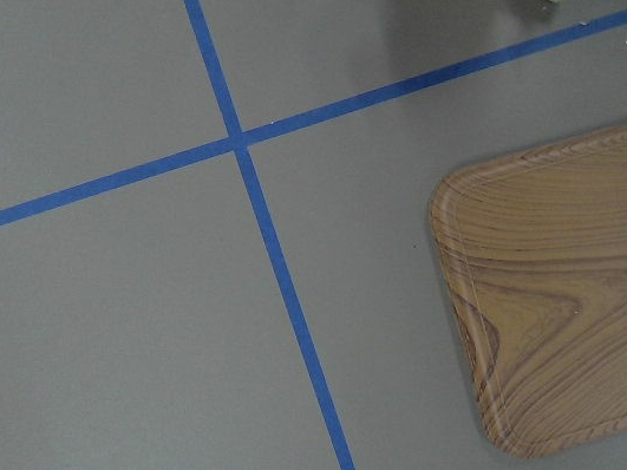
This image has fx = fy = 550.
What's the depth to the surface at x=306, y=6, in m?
0.394 m
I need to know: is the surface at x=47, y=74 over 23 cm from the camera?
yes
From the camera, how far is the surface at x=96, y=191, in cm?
38.4 cm
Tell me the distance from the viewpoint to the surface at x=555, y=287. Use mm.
405 mm
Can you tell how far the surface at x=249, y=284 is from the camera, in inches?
15.6 in
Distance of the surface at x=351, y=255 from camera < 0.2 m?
no
